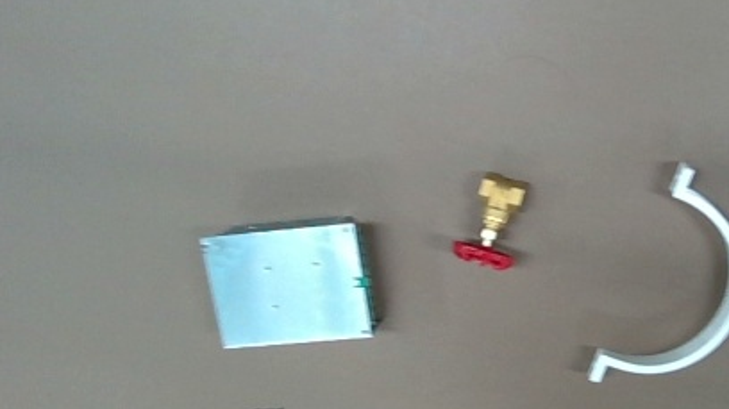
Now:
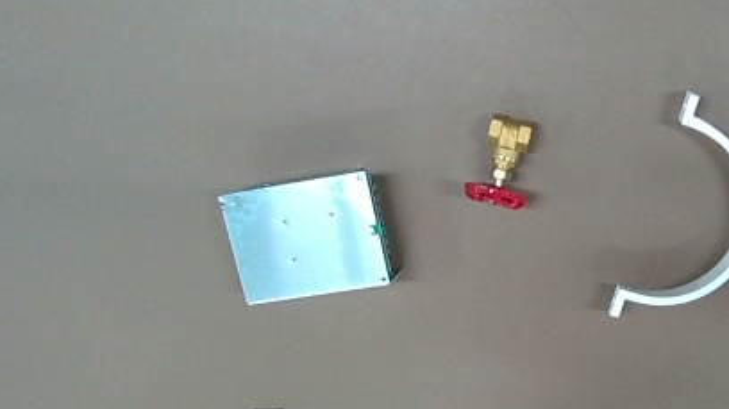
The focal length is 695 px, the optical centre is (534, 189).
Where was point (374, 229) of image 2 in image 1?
[359, 282]
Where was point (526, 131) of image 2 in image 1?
[517, 193]
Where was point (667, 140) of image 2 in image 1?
[658, 209]
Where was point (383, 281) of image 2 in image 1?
[364, 333]
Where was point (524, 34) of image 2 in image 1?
[522, 95]
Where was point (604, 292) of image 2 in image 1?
[586, 354]
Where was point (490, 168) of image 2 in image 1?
[479, 227]
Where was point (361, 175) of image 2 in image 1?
[349, 228]
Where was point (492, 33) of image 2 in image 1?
[489, 91]
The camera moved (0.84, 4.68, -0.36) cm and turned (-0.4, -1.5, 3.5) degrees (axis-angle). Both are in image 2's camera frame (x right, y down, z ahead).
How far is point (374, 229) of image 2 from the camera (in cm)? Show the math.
In image 1: (359, 282)
Lens distortion: small
With the camera's turn undone = (359, 282) rotated by (0.4, 1.5, -3.5) degrees = (384, 286)
Shift in y = 286 - 229 = 57 px
Pixels from centre = 286 - 189 = 97 px
Depth = (focal length * move down - pixels from centre * move ahead) / shift = (695 * 4.68 - 97 * (-0.36)) / 57 = (3252.6 - (-34.92)) / 57 = 3287.52 / 57 = 57.7 cm
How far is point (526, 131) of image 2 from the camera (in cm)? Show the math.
In image 1: (517, 193)
Lens distortion: small
With the camera's turn undone = (517, 193) rotated by (0.4, 1.5, -3.5) degrees = (535, 189)
Shift in y = 189 - 131 = 58 px
Pixels from centre = 189 - 189 = 0 px
Depth = (focal length * move down - pixels from centre * move ahead) / shift = (695 * 4.68 - 0 * (-0.36)) / 58 = (3252.6 - 0) / 58 = 3252.6 / 58 = 56.1 cm
